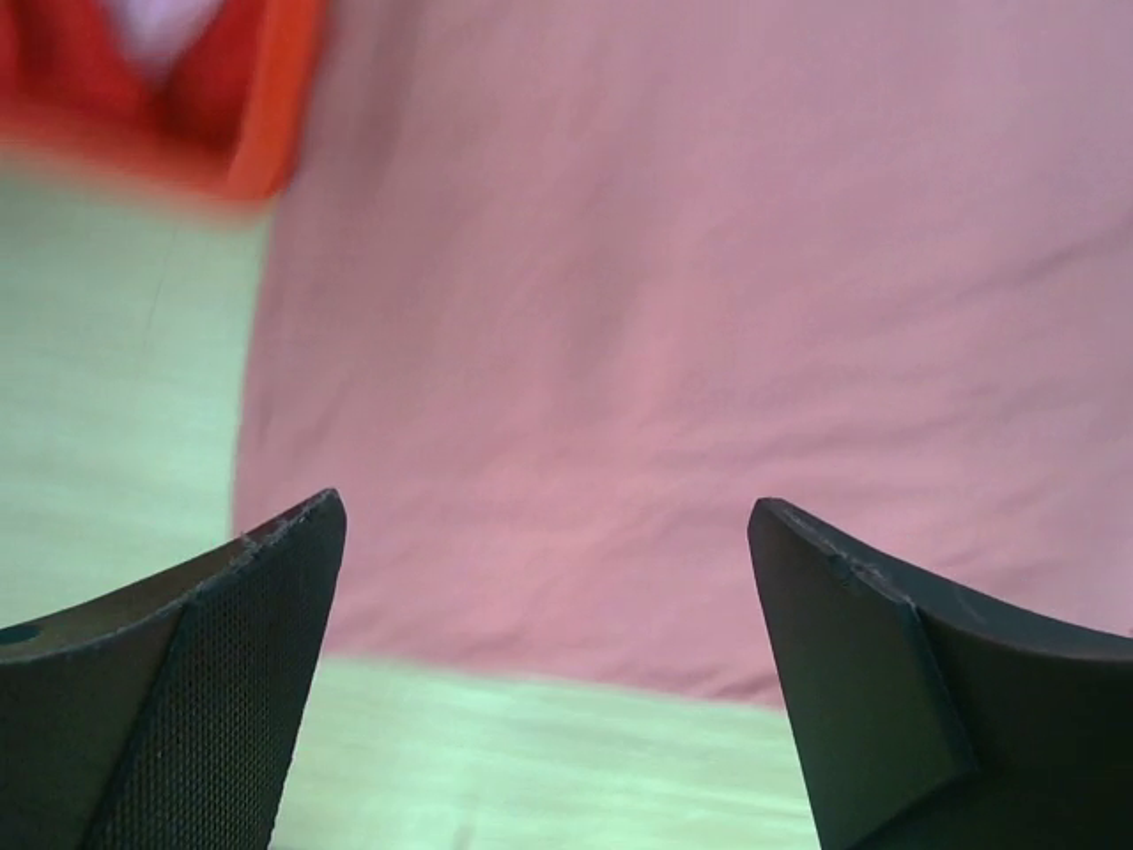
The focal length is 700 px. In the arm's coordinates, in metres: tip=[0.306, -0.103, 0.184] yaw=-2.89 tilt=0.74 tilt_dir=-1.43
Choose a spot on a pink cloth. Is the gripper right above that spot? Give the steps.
Pink cloth: at (627, 270)
Where the gripper would land: (515, 417)
Gap right in the picture ≈ 0.050 m
Gap up in the picture ≈ 0.065 m
Picture right, in the arm's axes = (cos(yaw), sin(yaw)) = (cos(-2.89), sin(-2.89)) = (-0.969, -0.249)
Picture up, in the arm's axes = (-sin(yaw), cos(yaw)) = (0.249, -0.969)
Move = gap right · picture right + gap up · picture up = 0.050 · (-0.969, -0.249) + 0.065 · (0.249, -0.969) = (-0.032, -0.075) m
Target = tip + move = (0.306, -0.103) + (-0.032, -0.075) = (0.274, -0.178) m
Distance to move = √((-0.032)² + (-0.075)²) = 0.082 m
Lined up (within 0.02 m)? 0.082 ≥ 0.02, so no
